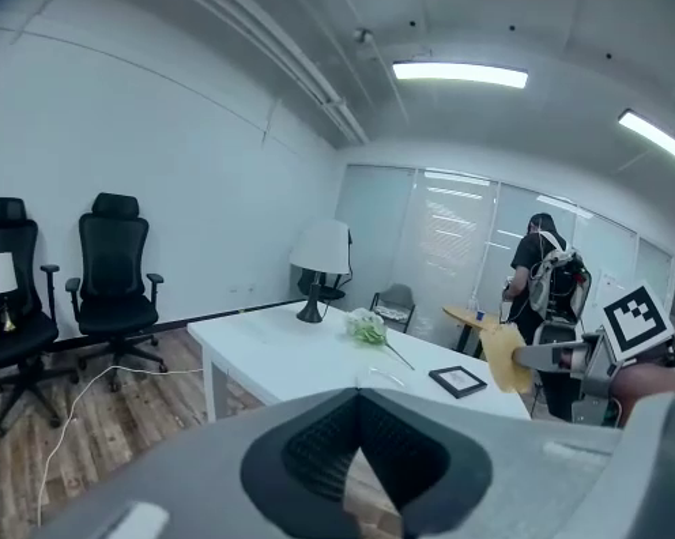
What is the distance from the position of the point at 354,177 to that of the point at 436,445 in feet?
10.900

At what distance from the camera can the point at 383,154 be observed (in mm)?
2775

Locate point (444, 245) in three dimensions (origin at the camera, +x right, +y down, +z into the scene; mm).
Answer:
(1310, -311, 2339)

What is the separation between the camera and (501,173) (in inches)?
77.47

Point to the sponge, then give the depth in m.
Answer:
(505, 360), 0.211 m

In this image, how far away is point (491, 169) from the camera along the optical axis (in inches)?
79.82

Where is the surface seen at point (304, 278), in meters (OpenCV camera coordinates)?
(-0.436, 0.113, 2.670)

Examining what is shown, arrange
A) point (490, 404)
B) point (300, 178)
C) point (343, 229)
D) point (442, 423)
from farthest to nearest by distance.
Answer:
point (300, 178) > point (343, 229) > point (490, 404) > point (442, 423)

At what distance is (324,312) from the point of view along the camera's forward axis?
0.831m

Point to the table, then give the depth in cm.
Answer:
(274, 351), 46.4 cm

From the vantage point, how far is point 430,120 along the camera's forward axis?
2.399 meters

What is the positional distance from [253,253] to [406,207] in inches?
78.83

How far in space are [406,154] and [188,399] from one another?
3.400 m

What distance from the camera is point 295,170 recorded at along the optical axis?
8.352 ft

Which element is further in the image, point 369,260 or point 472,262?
point 369,260

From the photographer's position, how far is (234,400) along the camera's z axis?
996 millimetres

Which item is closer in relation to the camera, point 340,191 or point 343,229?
point 343,229

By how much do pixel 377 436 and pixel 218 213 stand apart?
7.221 ft

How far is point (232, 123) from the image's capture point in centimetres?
168.1
